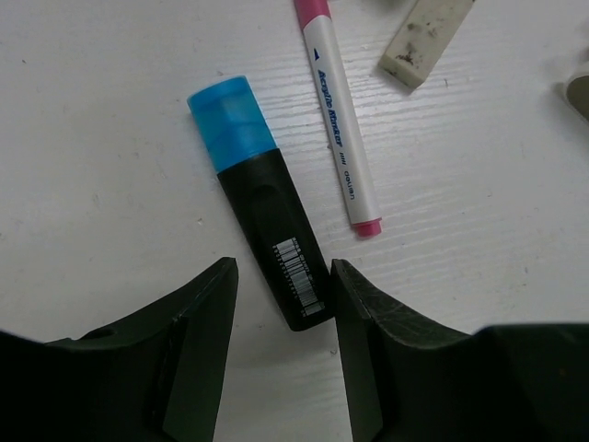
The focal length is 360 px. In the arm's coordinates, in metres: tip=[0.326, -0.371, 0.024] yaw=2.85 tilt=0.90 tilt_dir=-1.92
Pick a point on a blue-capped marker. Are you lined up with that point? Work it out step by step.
Blue-capped marker: pixel (262, 244)
Spot straight below the gripper: (282, 265)
Offset right in the image ≈ -0.009 m
Offset up in the image ≈ 0.009 m
Image right, in the arm's axes = (cos(yaw), sin(yaw)) = (cos(2.85), sin(2.85)) = (-0.958, 0.287)
Image up, in the arm's axes = (-sin(yaw), cos(yaw)) = (-0.287, -0.958)
Move = offset right * image right + offset up * image up = -0.009 * (-0.958, 0.287) + 0.009 * (-0.287, -0.958) = (0.006, -0.011) m
Target = tip + move = (0.326, -0.371) + (0.006, -0.011) = (0.332, -0.382) m
Distance to move = sqrt(0.006^2 + (-0.011)^2) = 0.013 m
Lined up (within 0.02 m)? 0.013 < 0.02, so yes
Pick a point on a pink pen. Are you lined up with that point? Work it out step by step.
Pink pen: pixel (338, 120)
Spot straight below the gripper: (282, 265)
Offset right in the image ≈ 0.023 m
Offset up in the image ≈ 0.060 m
Image right, in the arm's axes = (cos(yaw), sin(yaw)) = (cos(2.85), sin(2.85)) = (-0.958, 0.287)
Image up, in the arm's axes = (-sin(yaw), cos(yaw)) = (-0.287, -0.958)
Move = offset right * image right + offset up * image up = 0.023 * (-0.958, 0.287) + 0.060 * (-0.287, -0.958) = (-0.039, -0.051) m
Target = tip + move = (0.326, -0.371) + (-0.039, -0.051) = (0.287, -0.422) m
Distance to move = sqrt((-0.039)^2 + (-0.051)^2) = 0.064 m
Lined up (within 0.02 m)? 0.064 >= 0.02, so no
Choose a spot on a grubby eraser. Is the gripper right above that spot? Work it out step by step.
Grubby eraser: pixel (428, 41)
Spot straight below the gripper: (282, 265)
Offset right in the image ≈ 0.060 m
Offset up in the image ≈ 0.091 m
Image right, in the arm's axes = (cos(yaw), sin(yaw)) = (cos(2.85), sin(2.85)) = (-0.958, 0.287)
Image up, in the arm's axes = (-sin(yaw), cos(yaw)) = (-0.287, -0.958)
Move = offset right * image right + offset up * image up = 0.060 * (-0.958, 0.287) + 0.091 * (-0.287, -0.958) = (-0.084, -0.070) m
Target = tip + move = (0.326, -0.371) + (-0.084, -0.070) = (0.242, -0.441) m
Distance to move = sqrt((-0.084)^2 + (-0.070)^2) = 0.109 m
Lined up (within 0.02 m)? 0.109 >= 0.02, so no
